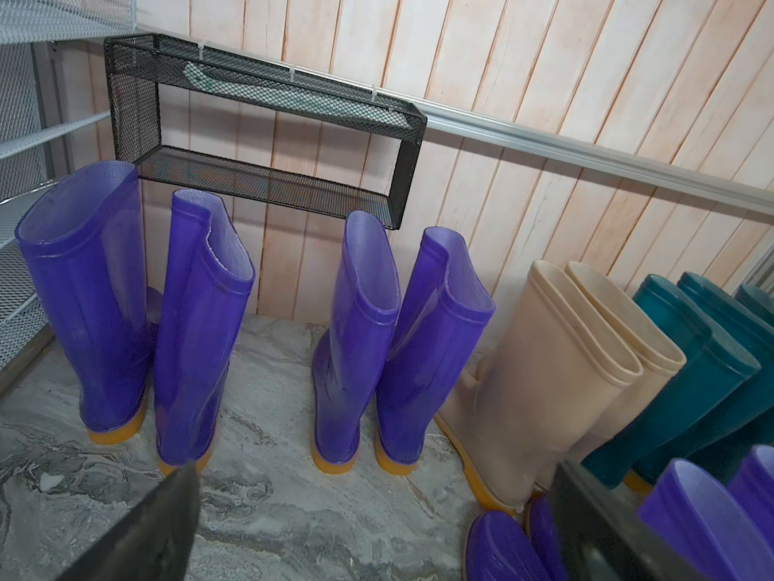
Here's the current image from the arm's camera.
Question: What's the sideways direction that gets the gripper in line with the purple rain boot at [448, 308]?
Answer: right

Question: Looking at the picture, are the fingertips to the right or to the left of the beige boot at [563, 365]?
Answer: left

Question: Would a 10cm advance of the gripper push its fingertips past the spot where they're even with the beige boot at [563, 365]? (Y/N)
Answer: N

